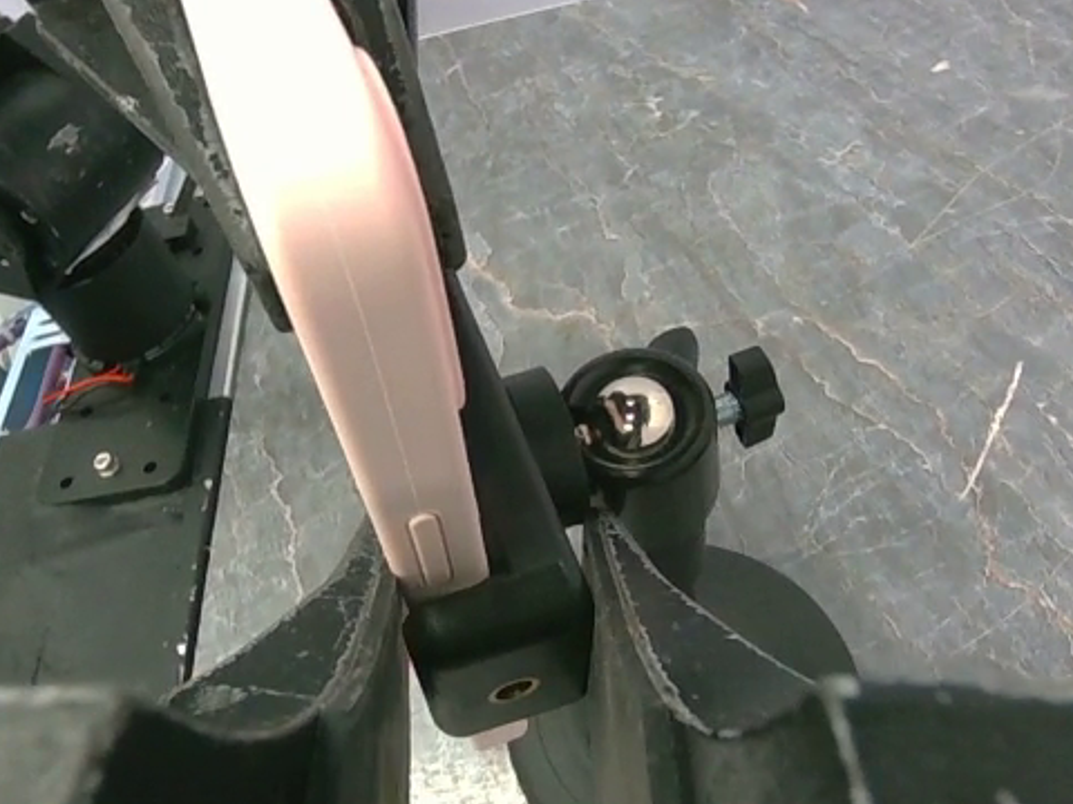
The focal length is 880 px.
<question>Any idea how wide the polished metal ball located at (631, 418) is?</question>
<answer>1.4cm.</answer>
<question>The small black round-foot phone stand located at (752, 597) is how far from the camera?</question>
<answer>28.5cm.</answer>
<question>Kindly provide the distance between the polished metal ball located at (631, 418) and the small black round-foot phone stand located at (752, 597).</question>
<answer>16.0cm.</answer>
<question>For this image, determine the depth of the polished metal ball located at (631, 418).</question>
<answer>14.8cm.</answer>
